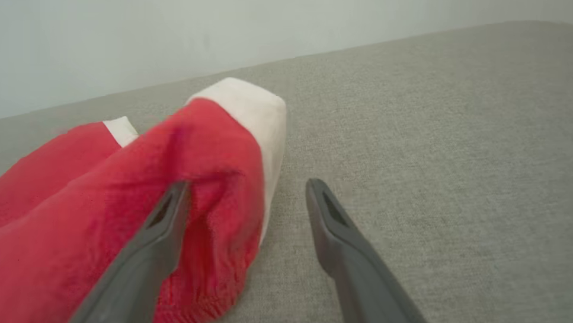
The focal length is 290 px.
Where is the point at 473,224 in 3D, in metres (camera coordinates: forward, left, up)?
(0.143, -0.089, -0.030)

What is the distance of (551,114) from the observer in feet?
0.653

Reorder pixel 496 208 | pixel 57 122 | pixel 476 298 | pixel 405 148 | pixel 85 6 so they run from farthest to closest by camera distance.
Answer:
pixel 85 6
pixel 57 122
pixel 405 148
pixel 496 208
pixel 476 298

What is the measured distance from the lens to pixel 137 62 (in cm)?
49.5

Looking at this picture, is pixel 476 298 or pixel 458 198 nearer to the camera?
pixel 476 298

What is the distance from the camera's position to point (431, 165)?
0.175 meters

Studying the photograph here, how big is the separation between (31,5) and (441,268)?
2.094 ft

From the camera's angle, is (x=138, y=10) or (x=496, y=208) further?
(x=138, y=10)

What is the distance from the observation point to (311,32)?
0.485 m

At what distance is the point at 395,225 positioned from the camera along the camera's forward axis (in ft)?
0.484

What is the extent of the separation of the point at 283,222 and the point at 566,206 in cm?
13.7

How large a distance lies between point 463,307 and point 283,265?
0.248 ft

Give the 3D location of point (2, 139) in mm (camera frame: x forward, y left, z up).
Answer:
(290, 318, 26)

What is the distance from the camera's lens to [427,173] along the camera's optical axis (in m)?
0.171

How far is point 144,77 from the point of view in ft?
1.678

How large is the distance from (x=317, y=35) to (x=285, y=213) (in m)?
0.405

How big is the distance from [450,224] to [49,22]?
2.024 feet

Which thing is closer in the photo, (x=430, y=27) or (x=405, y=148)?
(x=405, y=148)

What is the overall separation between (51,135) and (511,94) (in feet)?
1.333

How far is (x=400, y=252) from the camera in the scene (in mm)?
137

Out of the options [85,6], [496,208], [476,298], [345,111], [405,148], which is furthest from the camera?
[85,6]

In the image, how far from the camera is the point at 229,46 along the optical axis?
19.29 inches

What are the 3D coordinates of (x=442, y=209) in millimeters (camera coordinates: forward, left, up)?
(152, -79, -25)
